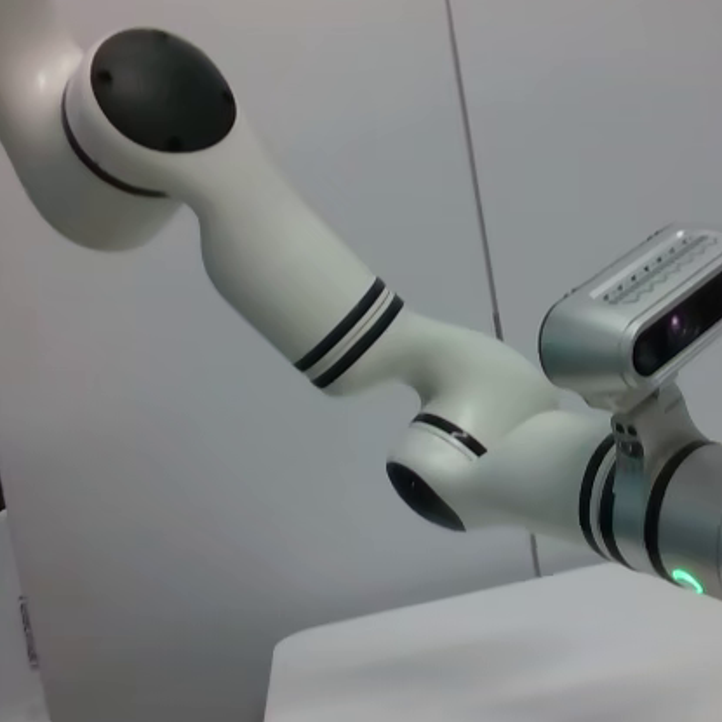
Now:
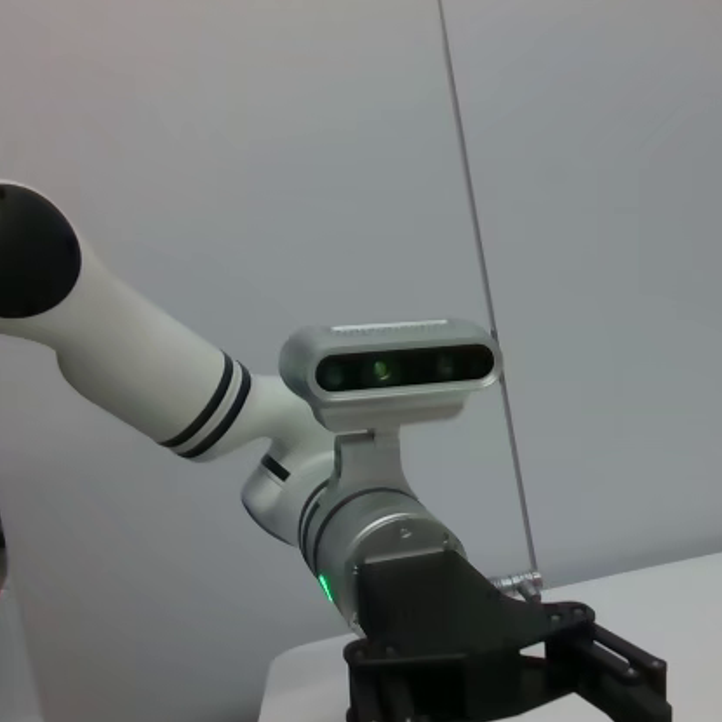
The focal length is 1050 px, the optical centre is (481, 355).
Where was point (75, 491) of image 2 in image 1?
[81, 477]
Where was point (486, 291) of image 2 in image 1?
[490, 283]
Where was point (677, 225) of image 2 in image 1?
[679, 219]
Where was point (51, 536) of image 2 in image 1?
[56, 522]
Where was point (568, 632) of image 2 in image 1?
moved
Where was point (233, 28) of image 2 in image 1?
[244, 20]
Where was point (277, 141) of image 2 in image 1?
[286, 132]
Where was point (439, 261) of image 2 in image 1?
[444, 253]
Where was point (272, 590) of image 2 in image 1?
[276, 577]
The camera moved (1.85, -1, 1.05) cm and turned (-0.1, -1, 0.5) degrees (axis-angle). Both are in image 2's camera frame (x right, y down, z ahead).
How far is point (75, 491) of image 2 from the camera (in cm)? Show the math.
In image 1: (81, 477)
Lens distortion: small
With the camera's turn undone = (81, 477) rotated by (0.1, 1, -0.5) degrees = (103, 478)
Parallax in x = 103 - 75 = 28 px
Pixels from centre = 103 - 481 = -378 px
Depth = (focal length × move right - pixels from centre × move ahead) / parallax = (1050 × 1.85 - (-378) × 1.05) / 28 = (1942.5 - (-396.9)) / 28 = 2339.4 / 28 = 83.5 cm
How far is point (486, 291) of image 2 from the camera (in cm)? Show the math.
In image 1: (490, 283)
Lens distortion: small
With the camera's turn undone = (490, 283) rotated by (0.1, 1, -0.5) degrees = (508, 281)
Parallax in x = 508 - 486 = 22 px
Pixels from centre = 508 - 481 = 27 px
Depth = (focal length × move right - pixels from centre × move ahead) / parallax = (1050 × 1.85 - 27 × 1.05) / 22 = (1942.5 - 28.35) / 22 = 1914.15 / 22 = 87.0 cm
